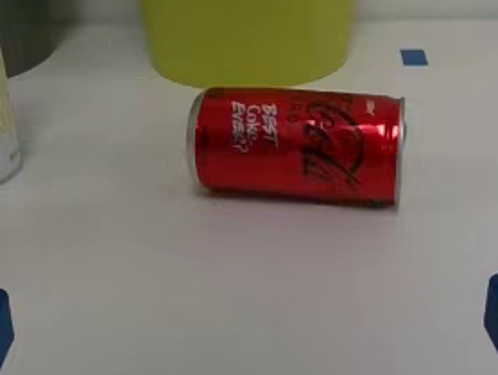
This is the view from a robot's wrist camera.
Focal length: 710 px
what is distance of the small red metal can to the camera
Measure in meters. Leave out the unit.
0.334

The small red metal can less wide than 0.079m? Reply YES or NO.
YES

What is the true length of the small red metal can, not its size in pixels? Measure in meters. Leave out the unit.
0.099

